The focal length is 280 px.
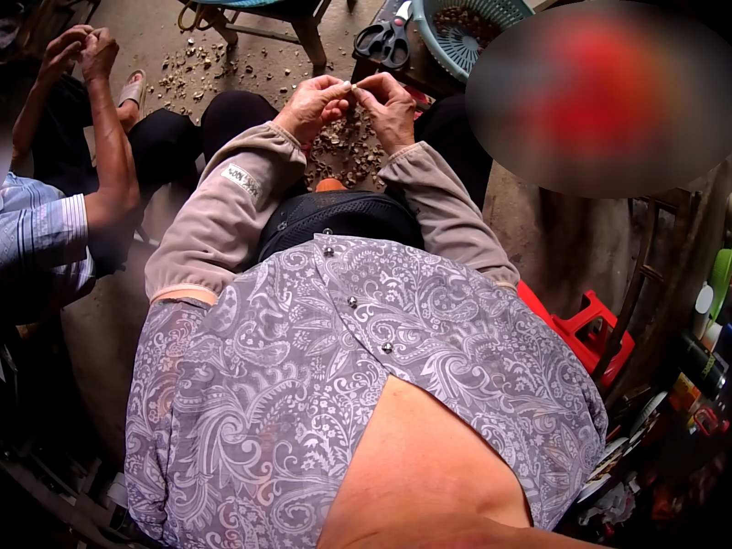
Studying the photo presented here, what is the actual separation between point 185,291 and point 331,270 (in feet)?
0.471

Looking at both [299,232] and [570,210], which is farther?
[570,210]

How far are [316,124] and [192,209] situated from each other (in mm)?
211

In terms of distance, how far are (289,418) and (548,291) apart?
4.052ft

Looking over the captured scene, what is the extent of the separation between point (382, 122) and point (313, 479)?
0.393 m

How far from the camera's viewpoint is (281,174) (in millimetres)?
344

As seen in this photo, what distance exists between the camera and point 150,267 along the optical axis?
237mm

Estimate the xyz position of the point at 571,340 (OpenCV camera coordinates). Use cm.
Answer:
(85.9, 27.4, 92.1)

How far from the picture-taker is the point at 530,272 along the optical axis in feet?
3.298

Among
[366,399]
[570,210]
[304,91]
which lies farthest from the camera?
[570,210]

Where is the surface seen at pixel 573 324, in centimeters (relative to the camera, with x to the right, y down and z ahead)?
(95.3, 22.9, 101.3)

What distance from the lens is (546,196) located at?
867mm

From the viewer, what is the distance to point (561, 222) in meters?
0.901

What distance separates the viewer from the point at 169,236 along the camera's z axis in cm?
25.9

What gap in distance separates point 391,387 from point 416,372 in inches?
0.84

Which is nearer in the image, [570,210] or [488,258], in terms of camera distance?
[488,258]

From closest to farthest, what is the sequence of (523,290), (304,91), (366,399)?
(366,399), (304,91), (523,290)

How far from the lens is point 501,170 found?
84.6 cm

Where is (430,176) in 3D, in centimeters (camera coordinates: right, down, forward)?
(8.5, -12.5, 34.4)

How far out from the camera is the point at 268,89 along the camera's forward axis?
2.179 ft

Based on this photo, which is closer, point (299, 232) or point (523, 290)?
point (299, 232)

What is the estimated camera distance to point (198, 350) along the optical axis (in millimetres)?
163

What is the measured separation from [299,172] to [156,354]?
0.960ft
